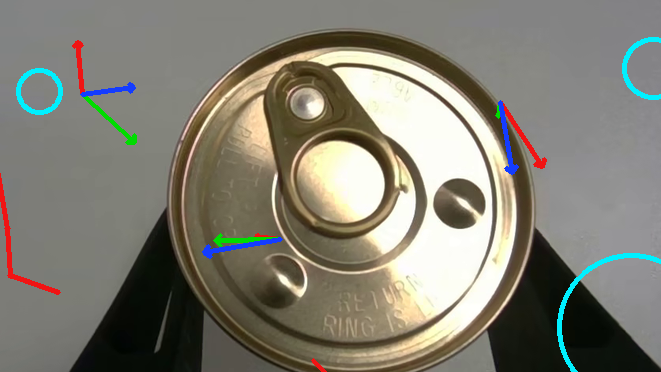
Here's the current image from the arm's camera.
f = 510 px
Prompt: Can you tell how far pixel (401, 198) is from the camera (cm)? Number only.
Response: 9.6

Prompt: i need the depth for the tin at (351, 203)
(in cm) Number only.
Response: 9.3

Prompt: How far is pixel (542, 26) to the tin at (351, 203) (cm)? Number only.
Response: 13.8

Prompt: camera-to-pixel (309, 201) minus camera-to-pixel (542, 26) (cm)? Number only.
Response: -10.1

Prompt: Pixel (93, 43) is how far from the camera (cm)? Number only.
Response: 20.7

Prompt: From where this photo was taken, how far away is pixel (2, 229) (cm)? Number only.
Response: 18.7

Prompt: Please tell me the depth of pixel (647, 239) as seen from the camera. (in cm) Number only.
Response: 16.9

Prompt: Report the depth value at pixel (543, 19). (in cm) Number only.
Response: 19.4

